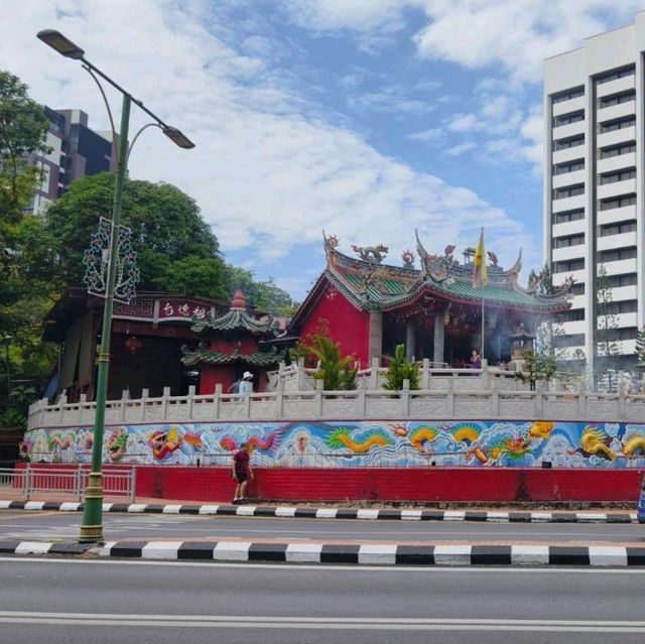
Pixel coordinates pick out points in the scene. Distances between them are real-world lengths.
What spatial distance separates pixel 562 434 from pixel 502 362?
13242 millimetres

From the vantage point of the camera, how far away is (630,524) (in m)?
17.8

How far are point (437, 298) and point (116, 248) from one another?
64.1ft

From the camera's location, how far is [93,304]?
35.2 meters

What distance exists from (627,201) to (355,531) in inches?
2193

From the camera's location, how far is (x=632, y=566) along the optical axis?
31.2 ft

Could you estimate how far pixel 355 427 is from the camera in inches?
885

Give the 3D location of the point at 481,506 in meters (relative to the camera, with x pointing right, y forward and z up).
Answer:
(3.93, 20.97, -4.56)

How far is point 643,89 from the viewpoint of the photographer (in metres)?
62.7

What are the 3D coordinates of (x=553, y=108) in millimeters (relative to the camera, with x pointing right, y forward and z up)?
(19060, 69812, 17606)

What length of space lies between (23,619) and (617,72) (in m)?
67.4

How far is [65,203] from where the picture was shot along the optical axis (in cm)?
4266

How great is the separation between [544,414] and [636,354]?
34.6 metres

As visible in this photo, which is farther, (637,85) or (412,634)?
(637,85)

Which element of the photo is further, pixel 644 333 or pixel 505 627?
pixel 644 333

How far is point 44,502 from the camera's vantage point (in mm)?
21672

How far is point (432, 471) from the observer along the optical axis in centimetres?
2125

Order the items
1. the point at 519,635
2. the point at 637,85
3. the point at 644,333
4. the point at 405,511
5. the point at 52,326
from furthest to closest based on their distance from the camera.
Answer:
the point at 637,85, the point at 644,333, the point at 52,326, the point at 405,511, the point at 519,635

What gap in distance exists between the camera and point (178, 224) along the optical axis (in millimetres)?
44125

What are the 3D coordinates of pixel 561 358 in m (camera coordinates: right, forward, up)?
(15.66, 55.44, -2.37)

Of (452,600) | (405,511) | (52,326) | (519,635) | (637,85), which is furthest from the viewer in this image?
(637,85)

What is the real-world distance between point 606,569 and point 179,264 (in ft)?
115
